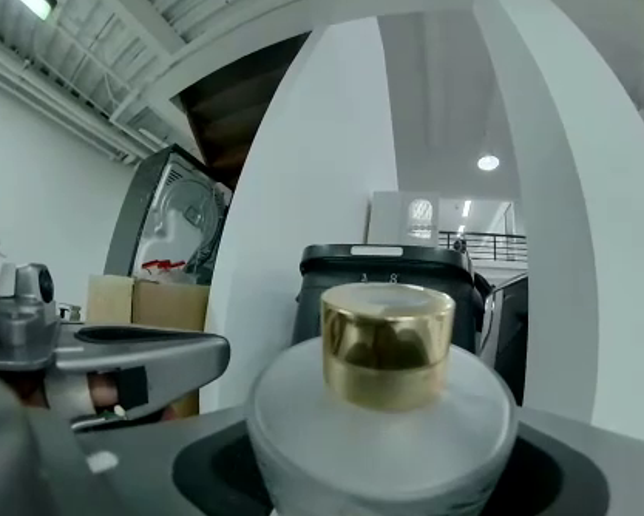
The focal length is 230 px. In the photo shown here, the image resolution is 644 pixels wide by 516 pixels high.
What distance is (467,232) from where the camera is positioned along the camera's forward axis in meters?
4.943

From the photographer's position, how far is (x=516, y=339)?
1.858 feet

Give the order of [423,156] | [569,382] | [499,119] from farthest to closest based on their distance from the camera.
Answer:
[423,156] > [499,119] > [569,382]

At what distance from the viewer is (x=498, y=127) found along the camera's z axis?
3.623 m

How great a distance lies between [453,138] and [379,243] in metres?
4.227

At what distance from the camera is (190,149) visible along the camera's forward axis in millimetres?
2431

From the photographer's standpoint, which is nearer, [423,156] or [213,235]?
[213,235]

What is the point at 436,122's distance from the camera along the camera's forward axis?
13.565ft

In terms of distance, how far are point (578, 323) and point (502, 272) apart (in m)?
5.215

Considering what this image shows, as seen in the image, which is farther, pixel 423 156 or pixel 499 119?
pixel 423 156

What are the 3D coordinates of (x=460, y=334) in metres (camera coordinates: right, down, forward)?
(0.344, 0.190, 0.497)

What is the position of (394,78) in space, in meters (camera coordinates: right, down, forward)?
(1.112, -3.331, 3.688)

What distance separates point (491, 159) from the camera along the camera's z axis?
4.238 m

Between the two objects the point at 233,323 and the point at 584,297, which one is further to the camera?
the point at 233,323

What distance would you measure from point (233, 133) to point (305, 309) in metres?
1.960

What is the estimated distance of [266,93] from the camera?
5.516ft

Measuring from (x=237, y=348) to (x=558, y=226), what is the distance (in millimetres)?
837

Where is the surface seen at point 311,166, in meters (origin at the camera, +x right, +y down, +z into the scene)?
(-0.059, -0.418, 1.079)

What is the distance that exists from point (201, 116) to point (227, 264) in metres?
1.950

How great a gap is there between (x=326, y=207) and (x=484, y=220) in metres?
5.373

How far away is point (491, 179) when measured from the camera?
4675mm

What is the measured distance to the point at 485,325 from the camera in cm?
82.7

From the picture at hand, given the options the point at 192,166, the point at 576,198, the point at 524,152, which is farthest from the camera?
the point at 192,166
